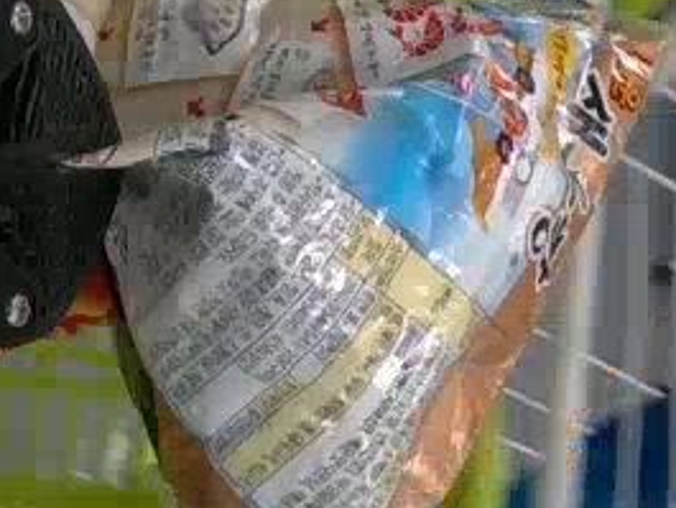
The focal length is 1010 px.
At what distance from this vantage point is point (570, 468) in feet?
1.027

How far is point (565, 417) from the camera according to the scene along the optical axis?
12.50 inches

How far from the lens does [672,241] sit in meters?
1.824

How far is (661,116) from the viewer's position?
6.448 feet
